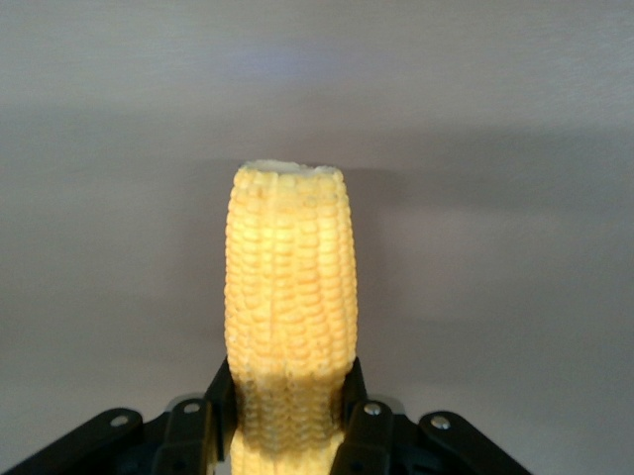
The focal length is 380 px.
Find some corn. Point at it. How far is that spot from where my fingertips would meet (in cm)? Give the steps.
Where the fingertips would meet: at (294, 378), depth ~ 16.4 cm
Corn: at (291, 271), depth ~ 11.2 cm
Forward = object depth - fingertip depth = 11.2 - 16.4 = -5.2 cm
Right of the fingertips ~ 0.3 cm
Down from the fingertips ~ -5.0 cm
Distance = sqrt(forward**2 + right**2 + down**2) = sqrt((-5.2)**2 + 0.3**2 + (-5.0)**2) = 7.2 cm
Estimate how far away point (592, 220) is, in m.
0.159
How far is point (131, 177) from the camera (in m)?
0.166
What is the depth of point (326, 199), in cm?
11.2
